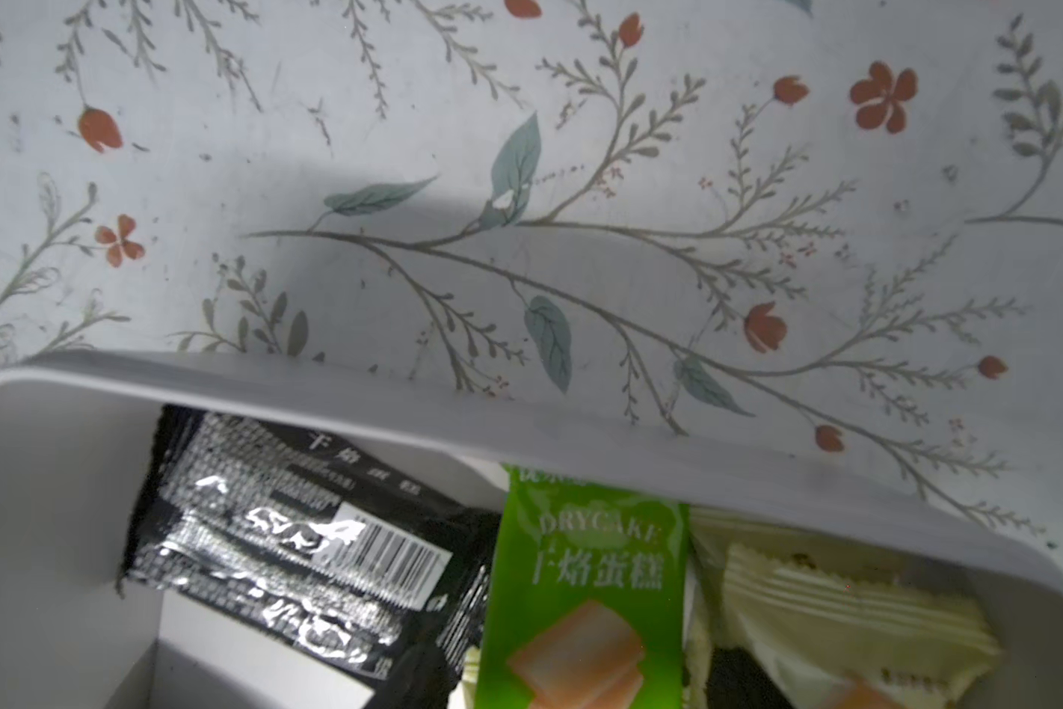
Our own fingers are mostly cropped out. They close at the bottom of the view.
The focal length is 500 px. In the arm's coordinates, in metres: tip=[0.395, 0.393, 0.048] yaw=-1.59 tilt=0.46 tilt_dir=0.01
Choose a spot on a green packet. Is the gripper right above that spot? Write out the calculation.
Green packet: at (581, 570)
Spot straight below the gripper: (587, 646)
Error right in the picture ≈ -0.001 m
Error up in the picture ≈ 0.014 m
Picture right, in the arm's axes = (cos(yaw), sin(yaw)) = (cos(-1.59), sin(-1.59)) = (-0.019, -1.000)
Picture up, in the arm's axes = (-sin(yaw), cos(yaw)) = (1.000, -0.019)
Move = error right × picture right + error up × picture up = -0.001 × (-0.019, -1.000) + 0.014 × (1.000, -0.019) = (0.014, 0.001) m
Goal = tip + move = (0.395, 0.393) + (0.014, 0.001) = (0.409, 0.394) m
Length of the move = √(0.014² + 0.001²) = 0.014 m
Lined up (within 0.02 m)? 0.014 < 0.02, so yes
